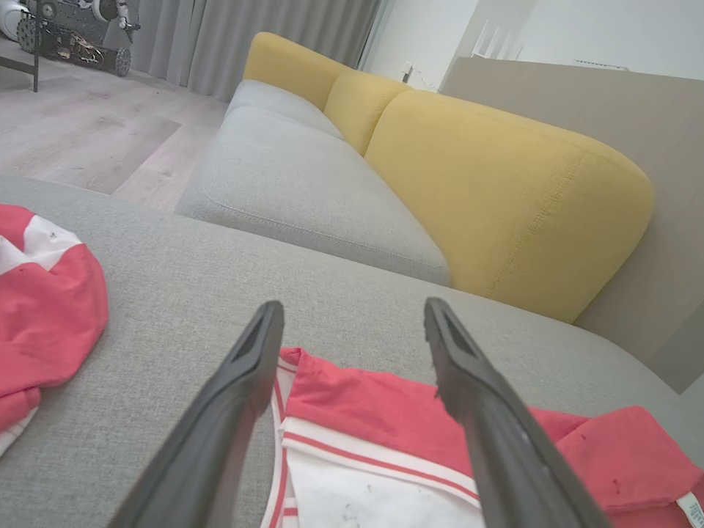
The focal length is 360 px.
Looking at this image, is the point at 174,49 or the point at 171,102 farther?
the point at 174,49

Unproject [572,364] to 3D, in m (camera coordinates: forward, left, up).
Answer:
(0.473, -0.298, -0.135)

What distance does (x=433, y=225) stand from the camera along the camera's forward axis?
97.9 centimetres

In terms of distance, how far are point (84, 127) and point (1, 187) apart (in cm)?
154.1

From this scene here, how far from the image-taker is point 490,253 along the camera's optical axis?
763 millimetres

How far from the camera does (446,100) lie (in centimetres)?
122.1

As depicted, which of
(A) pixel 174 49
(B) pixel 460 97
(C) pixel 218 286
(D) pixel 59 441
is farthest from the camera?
(A) pixel 174 49

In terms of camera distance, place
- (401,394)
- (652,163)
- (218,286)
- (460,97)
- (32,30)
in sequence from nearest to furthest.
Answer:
1. (401,394)
2. (218,286)
3. (652,163)
4. (460,97)
5. (32,30)

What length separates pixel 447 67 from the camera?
1.832m

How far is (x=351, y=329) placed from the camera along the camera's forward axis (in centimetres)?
34.2

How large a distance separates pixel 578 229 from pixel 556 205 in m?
0.076

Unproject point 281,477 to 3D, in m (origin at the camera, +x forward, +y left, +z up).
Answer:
(0.195, 0.039, -0.121)

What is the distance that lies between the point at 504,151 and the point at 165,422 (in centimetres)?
83.2

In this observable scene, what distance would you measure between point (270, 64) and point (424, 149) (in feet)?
6.622

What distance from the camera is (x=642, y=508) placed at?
272 mm

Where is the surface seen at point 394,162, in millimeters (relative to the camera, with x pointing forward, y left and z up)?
(1325, -154, 370)

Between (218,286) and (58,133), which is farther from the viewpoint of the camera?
(58,133)

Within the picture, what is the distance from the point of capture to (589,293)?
0.809 metres

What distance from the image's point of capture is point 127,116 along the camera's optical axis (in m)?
1.904

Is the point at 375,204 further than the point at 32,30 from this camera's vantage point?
No

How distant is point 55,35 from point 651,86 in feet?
10.854

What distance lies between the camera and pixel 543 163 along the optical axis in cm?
71.2

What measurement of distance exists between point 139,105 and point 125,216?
230.1 centimetres
